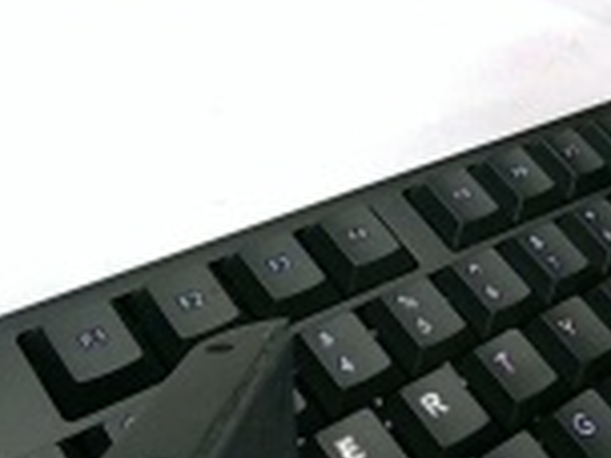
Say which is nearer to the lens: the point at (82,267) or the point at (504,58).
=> The point at (82,267)
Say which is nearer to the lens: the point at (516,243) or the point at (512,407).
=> The point at (512,407)
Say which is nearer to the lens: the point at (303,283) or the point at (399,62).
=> The point at (303,283)
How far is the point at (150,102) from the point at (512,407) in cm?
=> 12.6cm
